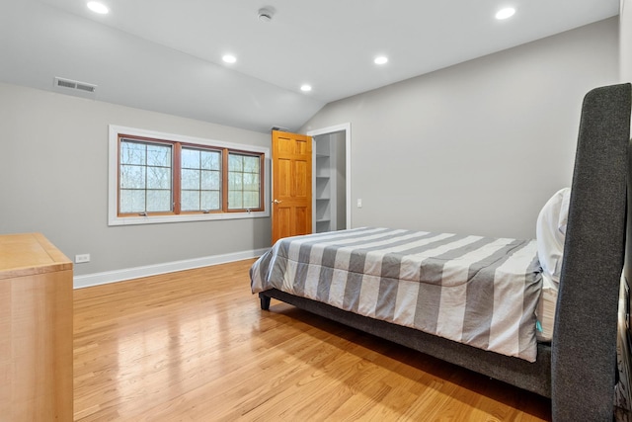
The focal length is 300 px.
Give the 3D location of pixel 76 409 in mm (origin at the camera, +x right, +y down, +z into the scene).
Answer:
(-1136, 941, 1424)

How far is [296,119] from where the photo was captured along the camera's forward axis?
512cm

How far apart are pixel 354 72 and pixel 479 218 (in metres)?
2.30

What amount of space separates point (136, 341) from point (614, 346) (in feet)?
8.55

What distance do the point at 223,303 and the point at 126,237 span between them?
186cm

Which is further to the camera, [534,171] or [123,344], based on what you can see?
[534,171]

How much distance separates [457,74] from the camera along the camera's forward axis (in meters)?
3.51

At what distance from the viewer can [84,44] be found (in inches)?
113

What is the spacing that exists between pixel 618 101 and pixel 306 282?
1.90m

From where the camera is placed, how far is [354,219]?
4531 millimetres

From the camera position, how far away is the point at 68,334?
0.90m

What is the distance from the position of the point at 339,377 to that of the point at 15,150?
3.80 m

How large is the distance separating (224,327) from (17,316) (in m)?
1.66

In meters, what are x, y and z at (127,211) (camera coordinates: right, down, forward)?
(-2.44, 0.01, 3.89)

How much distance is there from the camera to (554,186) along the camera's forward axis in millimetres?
2895

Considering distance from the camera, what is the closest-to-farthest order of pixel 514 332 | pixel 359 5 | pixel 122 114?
pixel 514 332 → pixel 359 5 → pixel 122 114

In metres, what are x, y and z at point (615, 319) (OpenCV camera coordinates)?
(1.07, 0.39, 1.08)

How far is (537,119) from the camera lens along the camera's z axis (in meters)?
2.98

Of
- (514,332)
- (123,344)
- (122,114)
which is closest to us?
(514,332)

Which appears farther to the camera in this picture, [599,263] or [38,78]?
[38,78]

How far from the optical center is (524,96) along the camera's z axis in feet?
10.0

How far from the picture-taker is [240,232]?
4969 mm

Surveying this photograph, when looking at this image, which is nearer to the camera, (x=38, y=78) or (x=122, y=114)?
(x=38, y=78)
